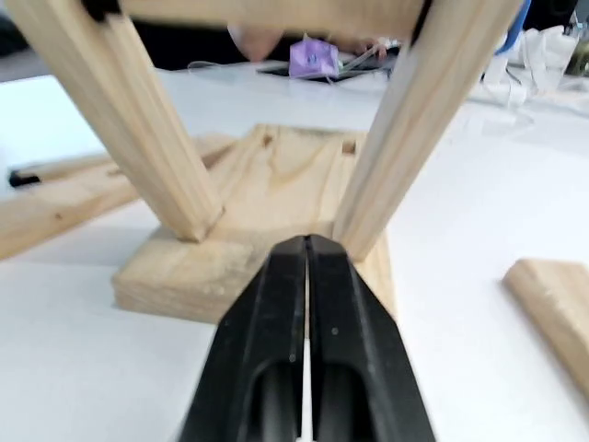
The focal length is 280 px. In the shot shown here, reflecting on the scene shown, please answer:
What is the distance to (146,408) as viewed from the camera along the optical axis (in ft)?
0.362

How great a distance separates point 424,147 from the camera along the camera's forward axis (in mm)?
91

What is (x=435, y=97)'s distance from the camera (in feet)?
0.258

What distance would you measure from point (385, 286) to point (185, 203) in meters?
0.104

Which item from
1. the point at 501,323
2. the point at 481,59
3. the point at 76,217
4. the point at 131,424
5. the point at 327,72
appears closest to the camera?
the point at 481,59

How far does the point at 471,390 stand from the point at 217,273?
0.407ft

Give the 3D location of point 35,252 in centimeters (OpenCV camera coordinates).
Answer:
(-16.7, 1.2, 17.6)

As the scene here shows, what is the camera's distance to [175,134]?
118 millimetres

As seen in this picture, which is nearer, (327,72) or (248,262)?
(248,262)

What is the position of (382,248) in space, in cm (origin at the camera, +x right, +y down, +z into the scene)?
(4.7, 0.8, 15.6)

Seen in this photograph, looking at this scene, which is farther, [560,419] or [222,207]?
[222,207]

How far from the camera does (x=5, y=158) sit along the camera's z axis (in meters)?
0.284

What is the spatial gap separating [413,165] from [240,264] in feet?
0.301

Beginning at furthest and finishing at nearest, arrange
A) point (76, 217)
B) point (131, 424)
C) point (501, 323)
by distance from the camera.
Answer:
1. point (76, 217)
2. point (501, 323)
3. point (131, 424)

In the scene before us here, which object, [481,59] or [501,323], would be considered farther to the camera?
[501,323]

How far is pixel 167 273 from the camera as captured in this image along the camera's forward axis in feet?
0.452

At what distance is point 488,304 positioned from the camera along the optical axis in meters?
0.153

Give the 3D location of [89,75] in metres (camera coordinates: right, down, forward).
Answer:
(-0.063, -0.047, 0.083)

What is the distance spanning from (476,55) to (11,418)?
0.197m

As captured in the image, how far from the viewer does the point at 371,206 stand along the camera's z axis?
113mm

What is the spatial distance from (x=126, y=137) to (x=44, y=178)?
21.9 centimetres

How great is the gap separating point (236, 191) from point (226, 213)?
0.085ft

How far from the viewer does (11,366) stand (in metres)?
0.120
